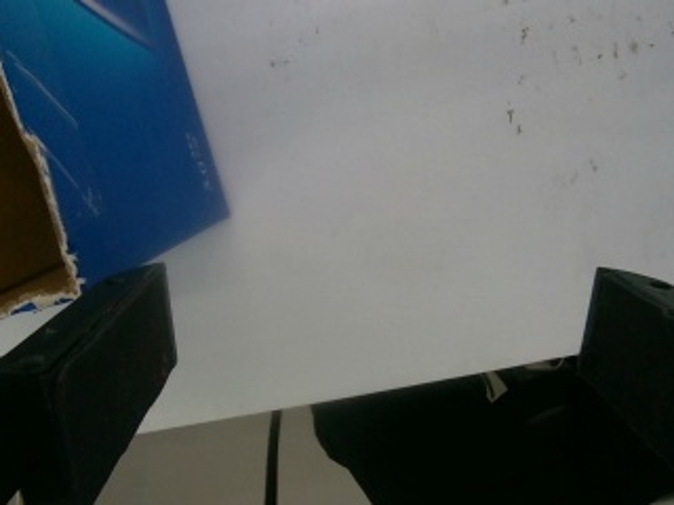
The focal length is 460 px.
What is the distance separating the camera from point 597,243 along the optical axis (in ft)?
0.950

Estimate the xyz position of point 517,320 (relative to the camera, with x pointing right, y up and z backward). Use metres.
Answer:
(0.118, -0.045, -0.302)

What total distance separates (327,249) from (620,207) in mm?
184

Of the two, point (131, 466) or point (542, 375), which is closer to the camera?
point (542, 375)

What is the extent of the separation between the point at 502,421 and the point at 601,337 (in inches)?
19.93

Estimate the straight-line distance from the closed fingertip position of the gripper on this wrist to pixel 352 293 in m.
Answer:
0.187

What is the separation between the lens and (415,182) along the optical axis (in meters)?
0.283

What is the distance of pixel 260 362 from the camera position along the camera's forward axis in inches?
12.27

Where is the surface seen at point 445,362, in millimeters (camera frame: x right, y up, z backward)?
(73, -75, -310)

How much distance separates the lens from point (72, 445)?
6.2 centimetres

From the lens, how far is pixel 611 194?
0.283 metres

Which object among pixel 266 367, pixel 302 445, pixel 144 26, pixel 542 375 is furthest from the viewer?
pixel 302 445

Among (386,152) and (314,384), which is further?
(314,384)

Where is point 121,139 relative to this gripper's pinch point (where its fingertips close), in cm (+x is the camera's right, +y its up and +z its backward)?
(-8.9, 5.0, -5.7)

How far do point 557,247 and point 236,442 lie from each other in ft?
3.236

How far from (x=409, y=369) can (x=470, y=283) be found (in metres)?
0.072

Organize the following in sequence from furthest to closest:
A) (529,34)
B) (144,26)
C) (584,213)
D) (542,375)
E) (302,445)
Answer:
(302,445) > (542,375) > (584,213) > (529,34) > (144,26)

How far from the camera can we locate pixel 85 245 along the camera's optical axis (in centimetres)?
13.6

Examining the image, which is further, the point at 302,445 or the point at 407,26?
the point at 302,445

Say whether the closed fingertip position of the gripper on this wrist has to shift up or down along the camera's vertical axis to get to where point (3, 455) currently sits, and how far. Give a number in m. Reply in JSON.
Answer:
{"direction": "down", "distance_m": 0.019}

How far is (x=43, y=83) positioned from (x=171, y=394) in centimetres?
24.1

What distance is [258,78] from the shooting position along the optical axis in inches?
10.67

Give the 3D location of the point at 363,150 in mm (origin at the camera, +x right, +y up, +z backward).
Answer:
(16, 62, -279)

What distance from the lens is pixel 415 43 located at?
265mm

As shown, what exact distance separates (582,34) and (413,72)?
0.098 metres

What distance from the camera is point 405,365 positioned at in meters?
0.310

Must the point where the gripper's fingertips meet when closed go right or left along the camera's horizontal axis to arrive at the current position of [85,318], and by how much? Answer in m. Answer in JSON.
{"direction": "left", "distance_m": 0.048}
